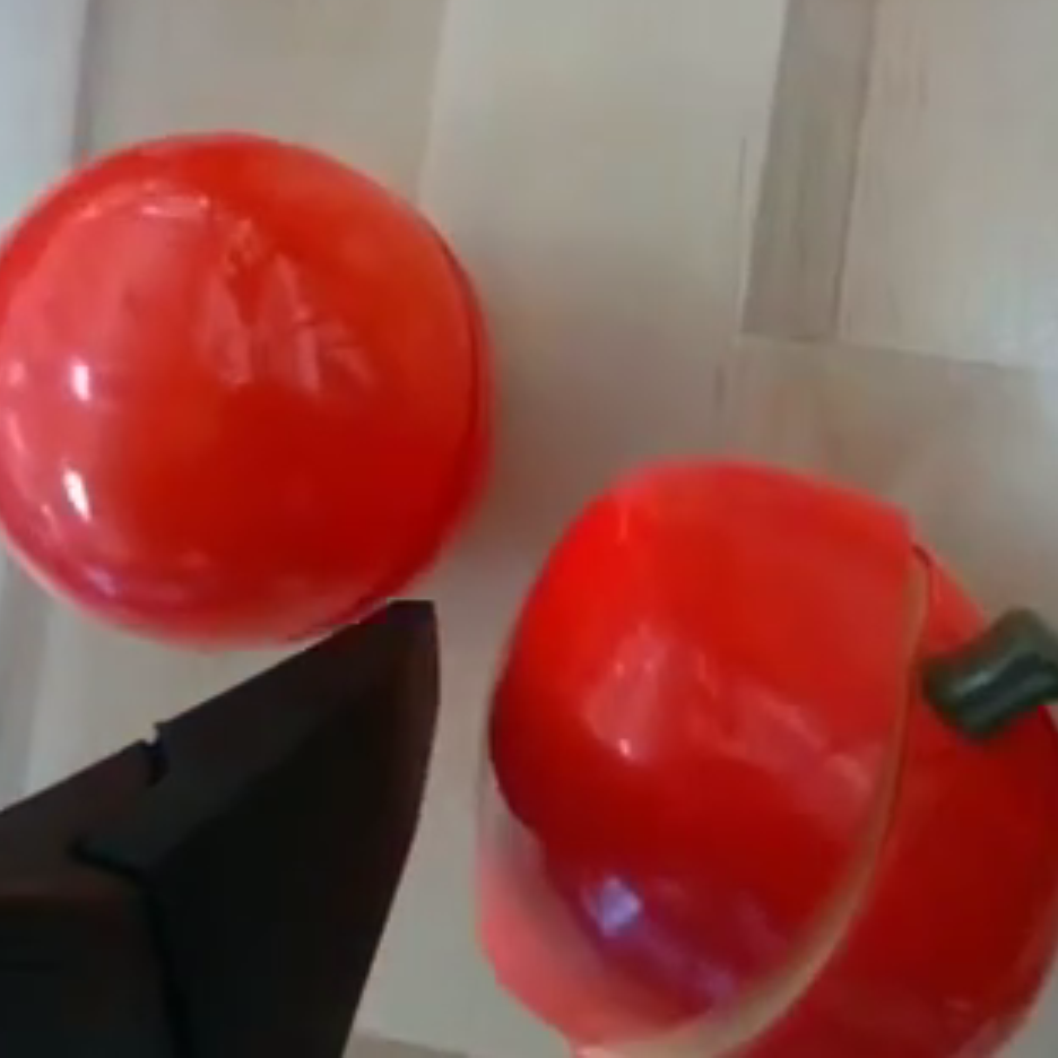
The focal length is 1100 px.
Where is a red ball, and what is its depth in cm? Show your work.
Position in the image: (225, 408)
Edge pixels: (222, 137), (222, 642)
Apparent size = 642 − 137 = 505 px
True size ≈ 4.9 cm
Depth = focal length × true size ÷ apparent size = 1100 × 4.9 ÷ 505 = 10.7 cm
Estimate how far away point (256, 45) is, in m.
0.146
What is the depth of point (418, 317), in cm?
10.9
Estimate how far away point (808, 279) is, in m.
0.137
